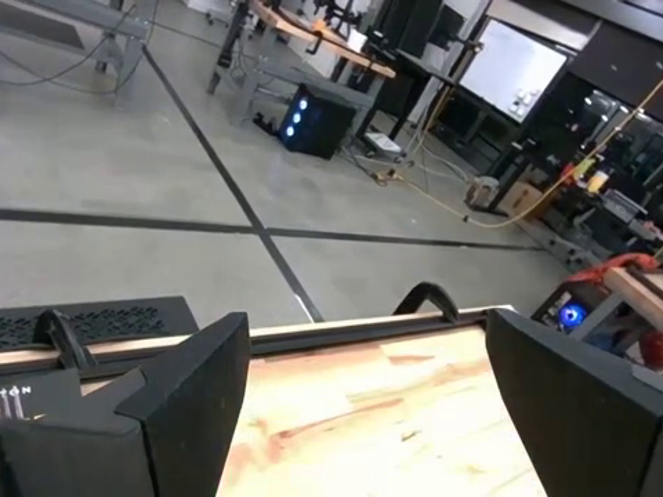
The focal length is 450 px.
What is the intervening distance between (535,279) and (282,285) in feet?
8.854

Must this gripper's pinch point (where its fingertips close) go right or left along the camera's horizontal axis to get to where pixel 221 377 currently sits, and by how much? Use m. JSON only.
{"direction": "left", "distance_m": 0.030}

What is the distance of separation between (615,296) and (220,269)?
1.728 metres

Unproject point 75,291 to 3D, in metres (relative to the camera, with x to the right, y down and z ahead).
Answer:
(-0.887, 0.151, 1.529)

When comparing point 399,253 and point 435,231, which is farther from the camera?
point 435,231

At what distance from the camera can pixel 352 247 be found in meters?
2.765

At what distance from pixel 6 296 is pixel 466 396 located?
1426 mm

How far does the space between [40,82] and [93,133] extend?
1.770 ft

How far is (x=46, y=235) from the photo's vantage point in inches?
65.52

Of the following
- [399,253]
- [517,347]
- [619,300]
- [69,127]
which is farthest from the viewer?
[399,253]

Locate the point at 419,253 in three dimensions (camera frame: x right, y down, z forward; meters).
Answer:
(0.619, 0.035, 3.174)

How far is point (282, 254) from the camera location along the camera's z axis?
233.0 centimetres

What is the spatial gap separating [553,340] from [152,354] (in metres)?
0.438

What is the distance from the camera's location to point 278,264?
2248mm

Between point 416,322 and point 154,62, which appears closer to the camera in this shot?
point 416,322

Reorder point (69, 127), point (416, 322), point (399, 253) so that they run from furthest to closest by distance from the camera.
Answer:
point (399, 253), point (69, 127), point (416, 322)

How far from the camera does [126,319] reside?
0.828 m

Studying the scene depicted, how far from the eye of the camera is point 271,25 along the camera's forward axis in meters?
2.978

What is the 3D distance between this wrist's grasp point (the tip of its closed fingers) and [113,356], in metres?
0.392

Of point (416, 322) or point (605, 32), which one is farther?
point (605, 32)

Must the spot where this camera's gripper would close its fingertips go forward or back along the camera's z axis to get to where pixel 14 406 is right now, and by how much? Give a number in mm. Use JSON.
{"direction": "forward", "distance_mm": 236}

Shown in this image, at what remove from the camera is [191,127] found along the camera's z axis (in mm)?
3045

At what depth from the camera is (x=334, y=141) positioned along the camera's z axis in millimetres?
3642

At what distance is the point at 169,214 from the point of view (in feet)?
7.025

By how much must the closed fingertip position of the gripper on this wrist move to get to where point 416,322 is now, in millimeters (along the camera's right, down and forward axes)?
(133, 104, 642)

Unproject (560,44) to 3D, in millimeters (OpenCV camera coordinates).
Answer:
(2462, -2194, 4817)

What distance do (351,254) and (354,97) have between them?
1.531 metres
